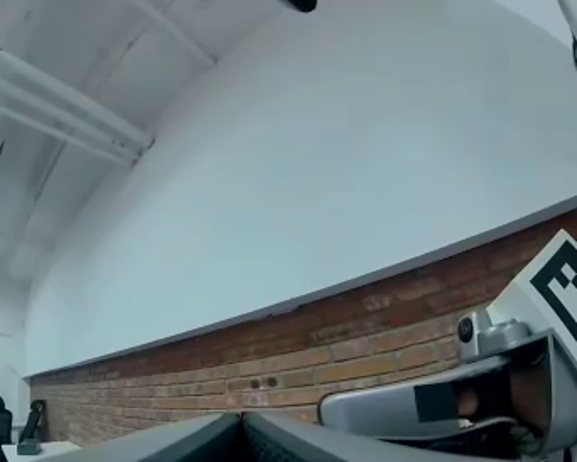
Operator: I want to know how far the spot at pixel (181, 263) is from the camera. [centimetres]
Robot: Around 117.6 centimetres.
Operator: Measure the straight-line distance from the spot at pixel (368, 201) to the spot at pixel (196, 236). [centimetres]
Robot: 80.3 centimetres or so.
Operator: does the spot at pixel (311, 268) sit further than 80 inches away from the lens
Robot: No.
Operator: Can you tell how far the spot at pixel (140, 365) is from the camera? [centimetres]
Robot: Somewhere near 119.5 centimetres.
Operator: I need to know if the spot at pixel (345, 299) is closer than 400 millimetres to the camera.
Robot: No.
